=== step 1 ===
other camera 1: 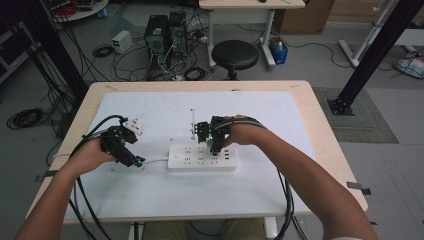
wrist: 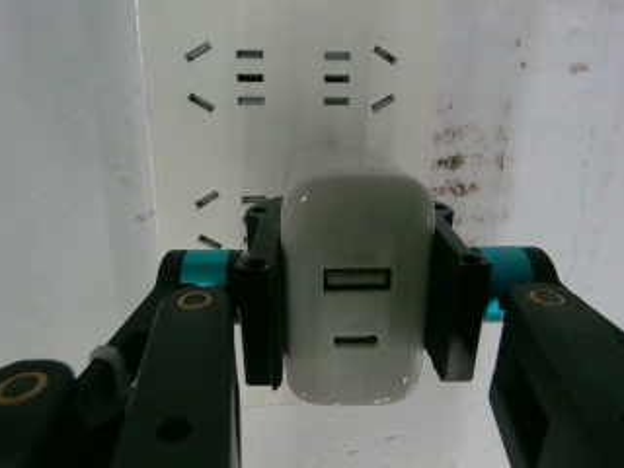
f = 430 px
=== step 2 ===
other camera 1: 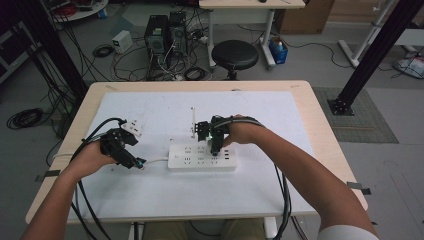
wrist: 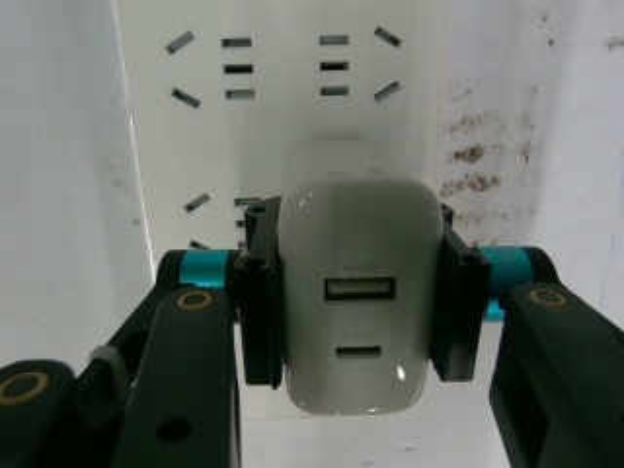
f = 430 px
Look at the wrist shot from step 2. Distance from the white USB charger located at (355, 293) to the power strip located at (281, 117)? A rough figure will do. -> Roughly 5cm.
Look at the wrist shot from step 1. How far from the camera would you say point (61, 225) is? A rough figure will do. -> Roughly 15cm.
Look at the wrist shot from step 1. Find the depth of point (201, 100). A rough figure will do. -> Roughly 12cm.
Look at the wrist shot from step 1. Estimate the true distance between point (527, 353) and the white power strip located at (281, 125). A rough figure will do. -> Roughly 9cm.
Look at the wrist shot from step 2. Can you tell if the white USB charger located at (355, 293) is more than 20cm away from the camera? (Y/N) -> N.
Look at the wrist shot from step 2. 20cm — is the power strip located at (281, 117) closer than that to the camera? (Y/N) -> Y.
